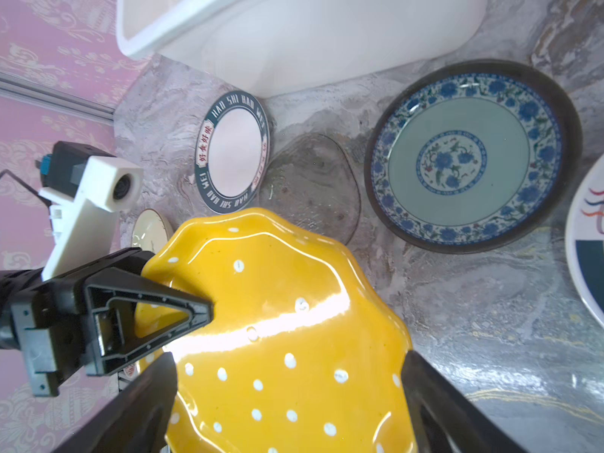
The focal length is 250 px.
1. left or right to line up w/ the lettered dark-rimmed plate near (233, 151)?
Left
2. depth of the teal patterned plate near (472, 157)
Roughly 22.0 cm
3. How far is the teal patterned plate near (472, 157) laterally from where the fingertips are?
16.0 cm to the right
